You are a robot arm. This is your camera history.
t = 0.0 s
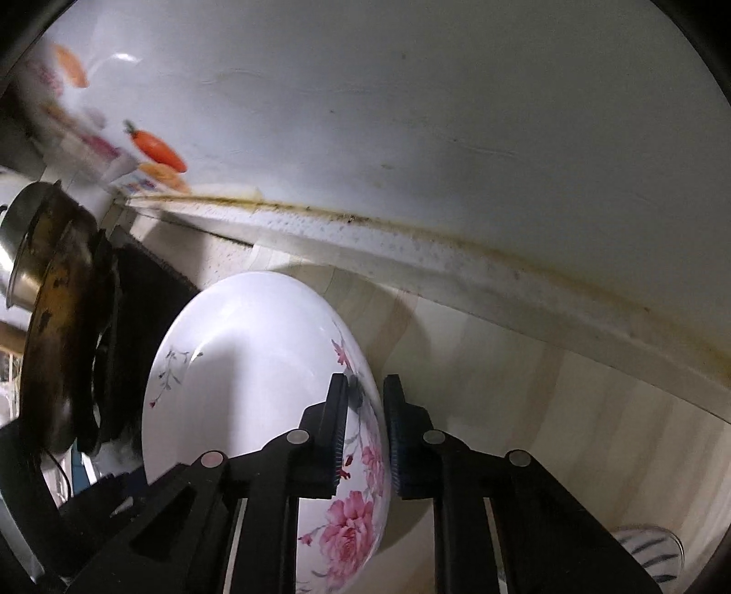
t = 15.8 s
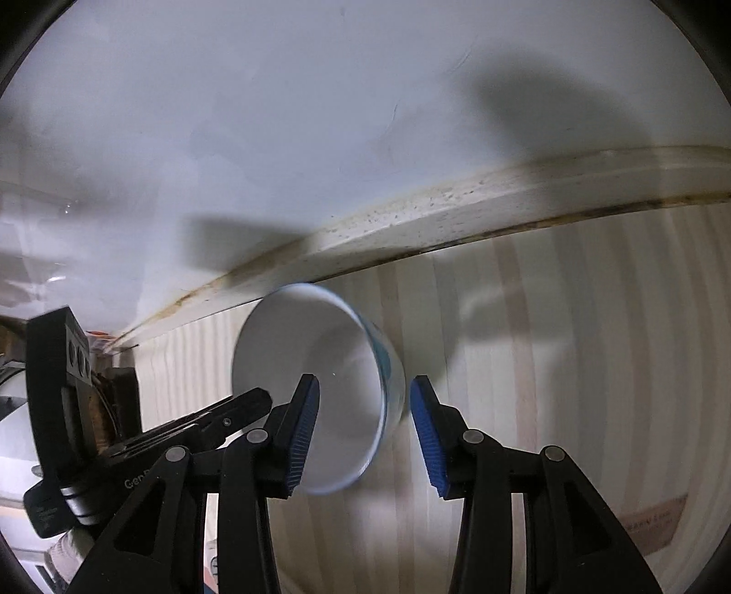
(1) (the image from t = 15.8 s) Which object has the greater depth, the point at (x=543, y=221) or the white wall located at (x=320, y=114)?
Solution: point at (x=543, y=221)
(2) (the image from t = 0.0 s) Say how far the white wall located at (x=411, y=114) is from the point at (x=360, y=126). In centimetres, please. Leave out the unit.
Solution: 1.6
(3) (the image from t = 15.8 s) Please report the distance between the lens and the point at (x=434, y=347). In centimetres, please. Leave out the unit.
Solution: 17.3
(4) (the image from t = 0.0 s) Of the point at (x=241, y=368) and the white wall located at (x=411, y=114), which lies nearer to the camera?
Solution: white wall located at (x=411, y=114)
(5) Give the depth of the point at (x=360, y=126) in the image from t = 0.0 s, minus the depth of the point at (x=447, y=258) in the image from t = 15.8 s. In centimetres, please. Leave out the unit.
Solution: -11.3
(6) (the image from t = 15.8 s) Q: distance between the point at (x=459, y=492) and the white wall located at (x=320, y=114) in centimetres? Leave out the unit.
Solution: 14.6
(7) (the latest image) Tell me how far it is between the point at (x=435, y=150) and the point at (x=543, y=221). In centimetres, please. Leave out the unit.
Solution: 8.3
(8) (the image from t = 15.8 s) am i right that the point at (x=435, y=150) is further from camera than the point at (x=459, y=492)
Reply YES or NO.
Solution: YES
